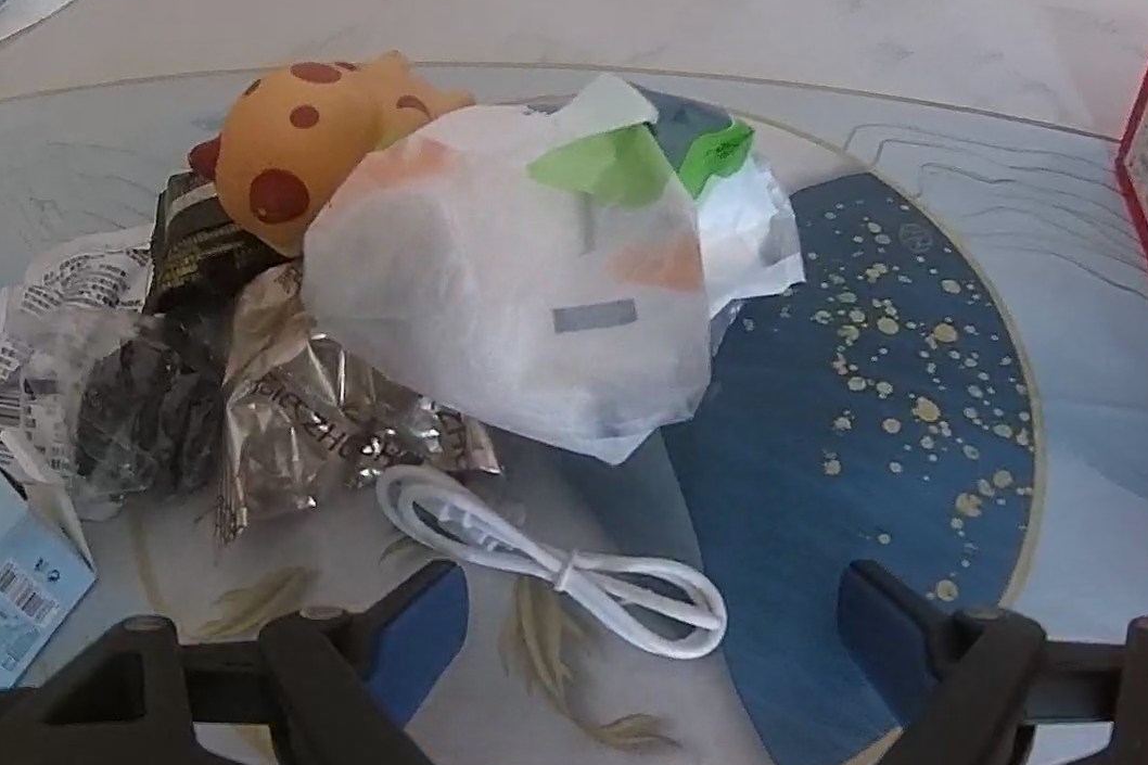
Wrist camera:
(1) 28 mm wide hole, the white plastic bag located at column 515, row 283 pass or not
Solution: no
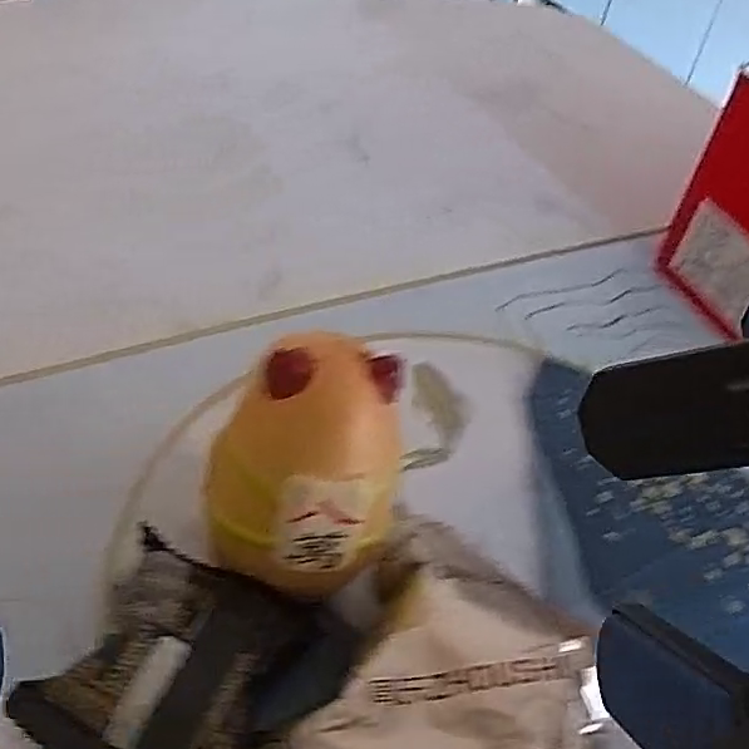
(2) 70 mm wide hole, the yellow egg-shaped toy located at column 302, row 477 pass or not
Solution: yes
